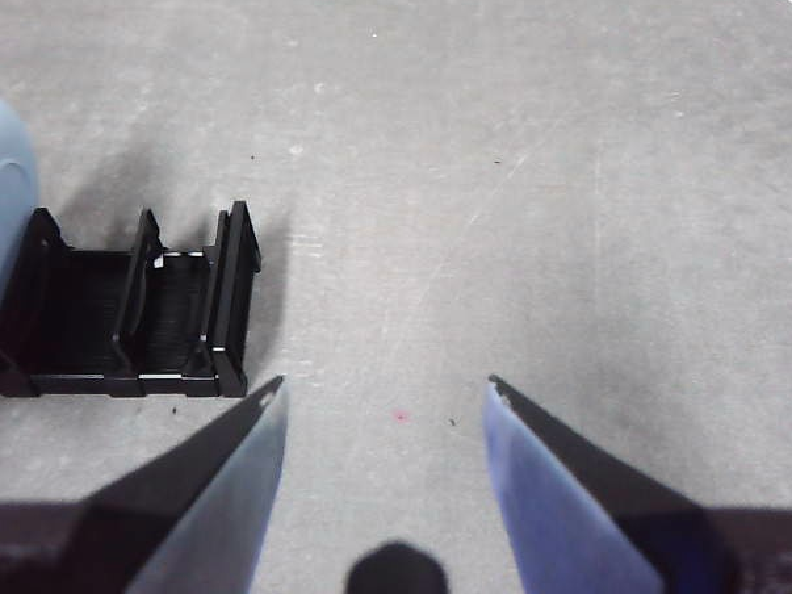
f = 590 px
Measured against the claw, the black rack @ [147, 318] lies left.
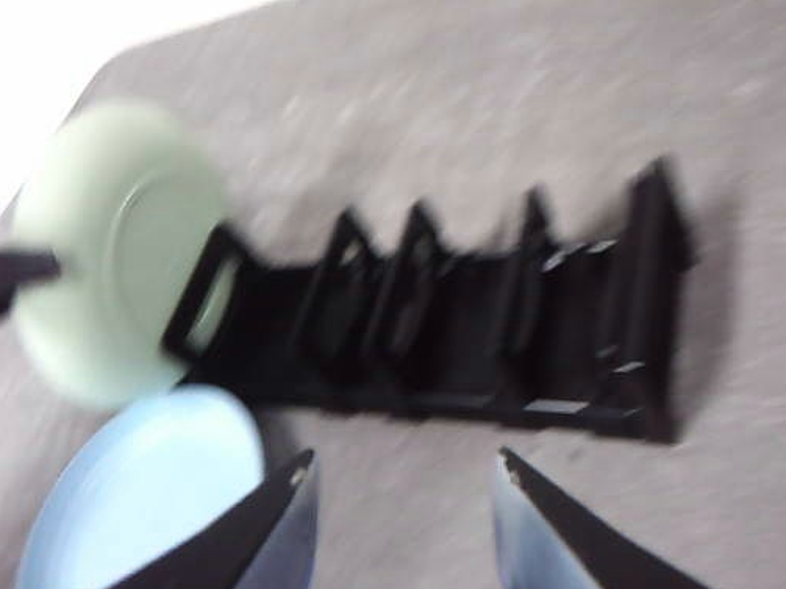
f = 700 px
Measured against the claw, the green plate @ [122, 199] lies left.
